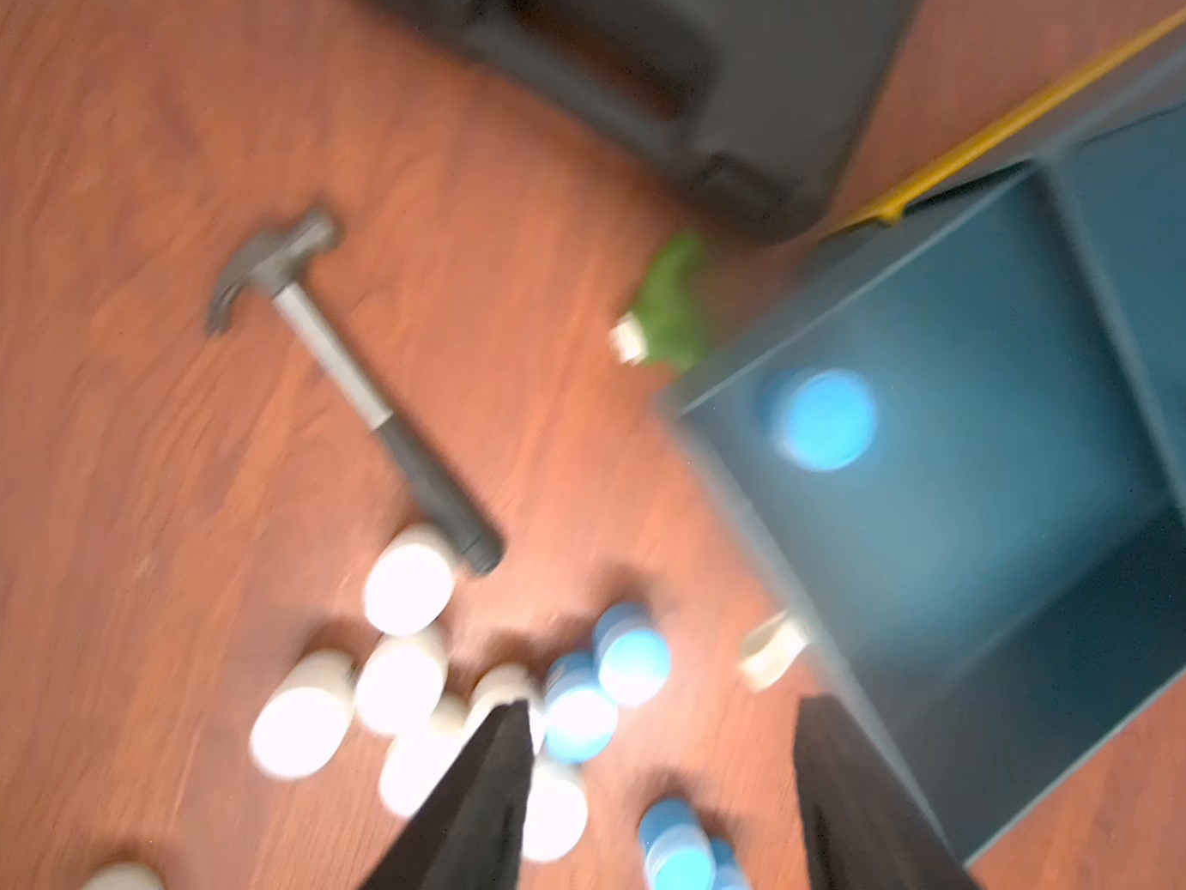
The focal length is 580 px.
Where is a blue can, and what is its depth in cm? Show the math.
Position in the image: (677, 852)
Edges: (643, 851), (708, 841)
Size in pixels = sqrt((708 - 643)^2 + (851 - 841)^2) = 66 px
Actual size: about 3.4 cm
Distance = focal length * actual size / size in pixels = 580 * 3.4 / 66 = 29.9 cm
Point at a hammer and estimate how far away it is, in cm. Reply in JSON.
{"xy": [265, 265], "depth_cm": 24.3}
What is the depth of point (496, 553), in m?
0.280
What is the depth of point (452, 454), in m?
0.281
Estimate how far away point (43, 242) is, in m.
0.239
